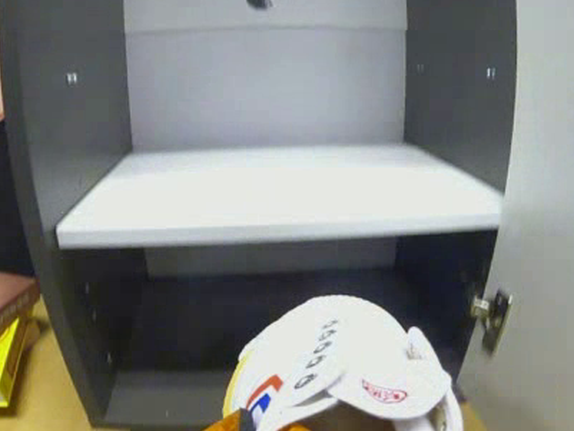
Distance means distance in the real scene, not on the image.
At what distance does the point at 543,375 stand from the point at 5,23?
17.48 inches

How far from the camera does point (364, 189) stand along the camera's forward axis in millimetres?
378

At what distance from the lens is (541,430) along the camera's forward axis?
0.271 m

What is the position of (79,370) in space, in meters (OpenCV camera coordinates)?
(-0.161, 0.139, 0.324)

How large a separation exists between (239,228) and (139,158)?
23.3 centimetres

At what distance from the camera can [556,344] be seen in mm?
271

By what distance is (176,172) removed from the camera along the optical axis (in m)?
0.430

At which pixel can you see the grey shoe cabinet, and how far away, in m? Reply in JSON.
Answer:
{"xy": [75, 45], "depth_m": 0.326}

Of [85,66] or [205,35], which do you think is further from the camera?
[205,35]

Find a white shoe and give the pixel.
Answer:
(354, 374)

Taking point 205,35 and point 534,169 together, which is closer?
point 534,169

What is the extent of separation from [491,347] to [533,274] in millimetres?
94

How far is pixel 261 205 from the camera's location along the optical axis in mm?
339

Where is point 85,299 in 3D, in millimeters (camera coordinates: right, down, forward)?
(-161, 78, 346)

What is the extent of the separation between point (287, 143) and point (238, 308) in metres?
0.230

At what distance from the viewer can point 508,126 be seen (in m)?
0.324

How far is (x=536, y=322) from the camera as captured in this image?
295 mm

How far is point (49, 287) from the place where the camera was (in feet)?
0.970
